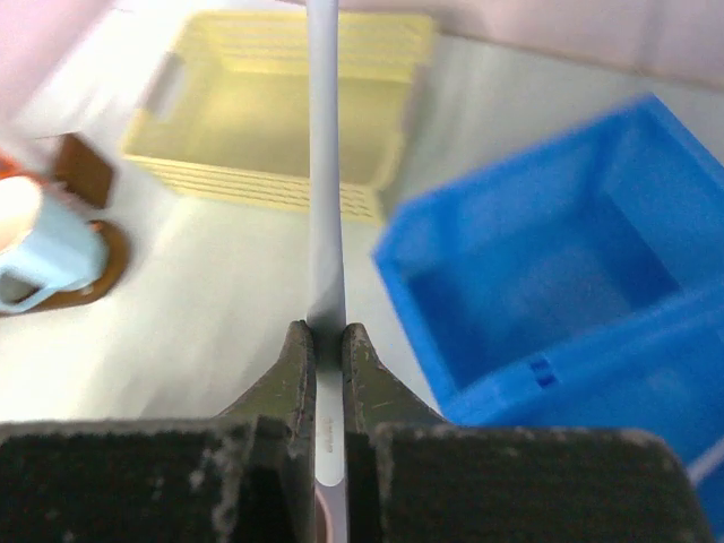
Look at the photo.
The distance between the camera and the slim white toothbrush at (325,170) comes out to 12.2 cm.
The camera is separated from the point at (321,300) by 13.0 cm.
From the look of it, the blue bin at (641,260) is 42.2 cm from the camera.
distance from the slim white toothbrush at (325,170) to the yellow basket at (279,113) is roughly 48.9 cm
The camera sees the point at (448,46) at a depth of 56.8 cm.
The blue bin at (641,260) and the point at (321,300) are 38.3 cm apart.
